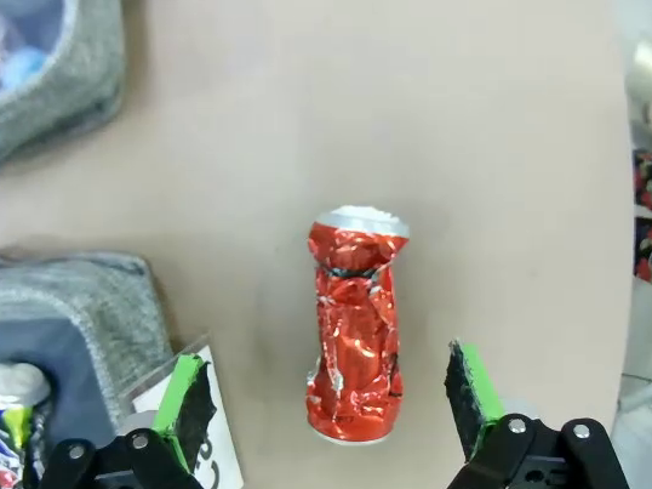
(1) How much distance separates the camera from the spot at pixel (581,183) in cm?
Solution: 25.9
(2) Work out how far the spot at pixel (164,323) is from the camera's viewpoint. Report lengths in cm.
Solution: 25.5
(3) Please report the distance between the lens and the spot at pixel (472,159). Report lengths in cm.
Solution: 25.2
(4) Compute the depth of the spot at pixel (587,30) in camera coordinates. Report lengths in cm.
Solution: 24.1
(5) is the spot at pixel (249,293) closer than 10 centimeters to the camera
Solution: No
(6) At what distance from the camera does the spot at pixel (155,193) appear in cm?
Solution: 24.2
